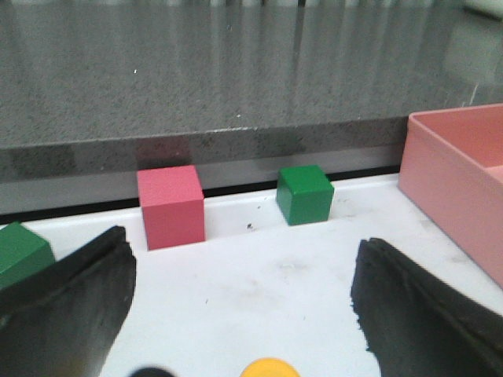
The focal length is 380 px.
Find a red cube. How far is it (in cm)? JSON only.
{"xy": [170, 192], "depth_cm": 37.7}
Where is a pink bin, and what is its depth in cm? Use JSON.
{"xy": [451, 173], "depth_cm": 40.5}
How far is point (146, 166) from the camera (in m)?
0.417
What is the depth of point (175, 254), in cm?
39.1
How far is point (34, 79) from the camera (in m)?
0.494
